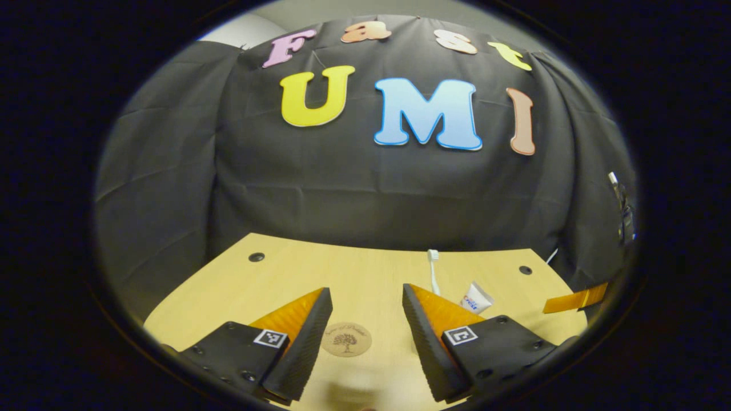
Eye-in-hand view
[request] Any idea how far the spot at pixel column 232, row 166 is from the spot at pixel column 273, row 90 in centimetres? Answer in JSON.
[reply] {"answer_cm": 53.1}
[request] Would you say the spot at pixel column 404, row 272 or the coaster near column 346, row 339 is farther from the camera? Answer in JSON.
[reply] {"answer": "spot at pixel column 404, row 272"}
[request] Of the desktop near column 297, row 273 and the spot at pixel column 232, row 166, which sits deeper in the scene? Answer in JSON.
[reply] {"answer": "spot at pixel column 232, row 166"}
[request] Estimate depth: the spot at pixel column 249, row 276. Give it in centimetres. Answer in JSON.
[reply] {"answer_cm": 43.9}
[request] Which one is less deep in the scene, the spot at pixel column 256, row 161 or the spot at pixel column 470, row 169? Answer in JSON.
[reply] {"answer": "spot at pixel column 470, row 169"}
